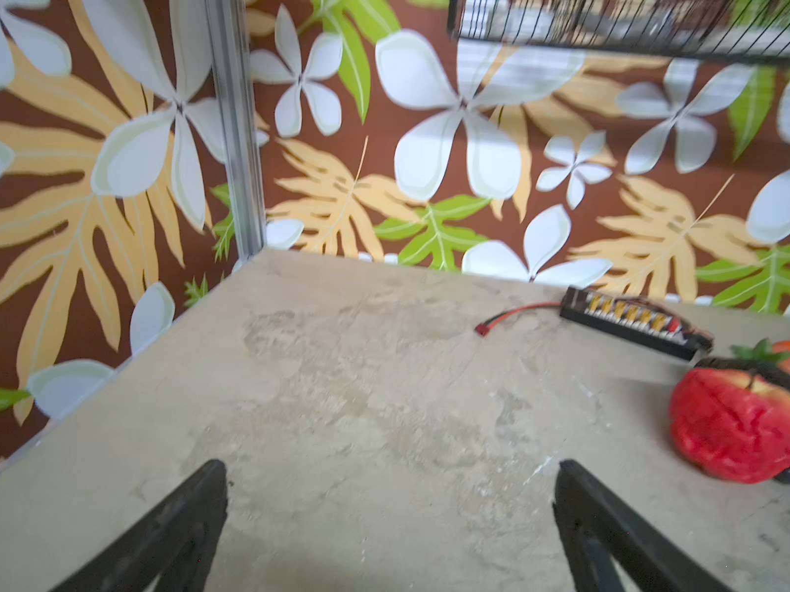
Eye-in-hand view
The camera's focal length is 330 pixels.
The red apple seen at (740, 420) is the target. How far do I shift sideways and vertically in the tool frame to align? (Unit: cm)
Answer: 24.1 centimeters to the right, 8.9 centimeters down
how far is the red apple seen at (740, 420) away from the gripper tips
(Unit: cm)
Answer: 27.7 centimeters
